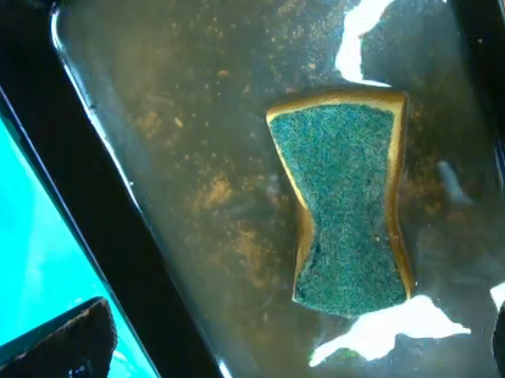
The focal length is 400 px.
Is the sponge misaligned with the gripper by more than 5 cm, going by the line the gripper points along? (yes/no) No
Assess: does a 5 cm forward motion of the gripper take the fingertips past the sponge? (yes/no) No
